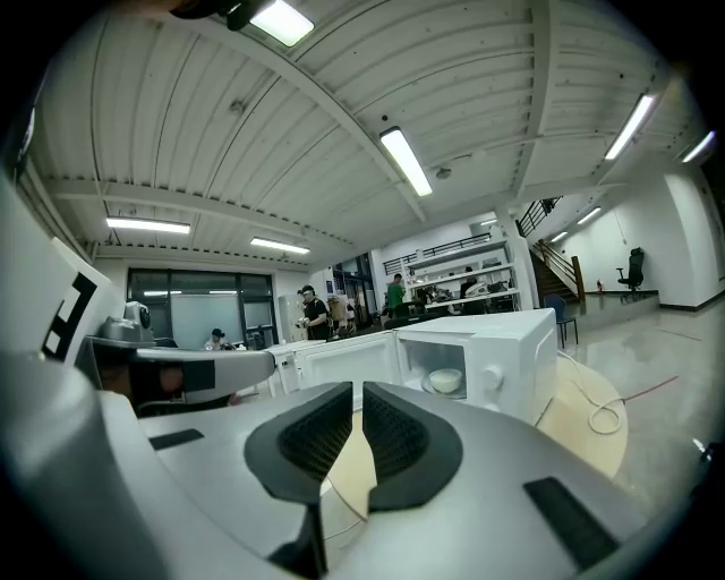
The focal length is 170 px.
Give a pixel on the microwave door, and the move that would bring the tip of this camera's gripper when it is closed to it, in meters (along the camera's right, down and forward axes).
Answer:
(347,363), offset (-0.031, 0.171, 0.444)

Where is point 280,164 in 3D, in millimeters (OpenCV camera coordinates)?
(-913, -1534, 1609)

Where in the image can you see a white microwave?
[500,352]

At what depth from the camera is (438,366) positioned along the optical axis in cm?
65.4

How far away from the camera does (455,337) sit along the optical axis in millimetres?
362

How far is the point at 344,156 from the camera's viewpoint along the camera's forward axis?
1700 mm

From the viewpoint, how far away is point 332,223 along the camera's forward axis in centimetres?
323.4

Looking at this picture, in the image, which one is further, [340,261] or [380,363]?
[340,261]

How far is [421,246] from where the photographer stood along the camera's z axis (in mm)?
5187

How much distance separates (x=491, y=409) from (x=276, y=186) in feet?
8.994

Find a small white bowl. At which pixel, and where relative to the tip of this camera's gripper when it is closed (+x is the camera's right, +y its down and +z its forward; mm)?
(443, 382), offset (261, 205, 345)

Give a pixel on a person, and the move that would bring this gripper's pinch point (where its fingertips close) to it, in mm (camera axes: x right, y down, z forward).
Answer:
[313,314], offset (-693, 228, 2475)

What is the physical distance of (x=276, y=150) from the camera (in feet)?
4.595

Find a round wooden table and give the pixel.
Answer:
(585, 442)

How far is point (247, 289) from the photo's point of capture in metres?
4.017

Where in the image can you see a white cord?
(604, 418)

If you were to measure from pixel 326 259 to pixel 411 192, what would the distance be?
3.048 meters

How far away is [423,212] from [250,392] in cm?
465.6

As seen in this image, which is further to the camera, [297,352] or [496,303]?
[496,303]

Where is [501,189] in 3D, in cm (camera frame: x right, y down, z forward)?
(274.8, -205.5, 241.9)

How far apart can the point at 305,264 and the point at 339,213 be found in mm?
2574

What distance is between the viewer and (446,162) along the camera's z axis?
1818mm

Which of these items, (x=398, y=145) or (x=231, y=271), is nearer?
(x=398, y=145)
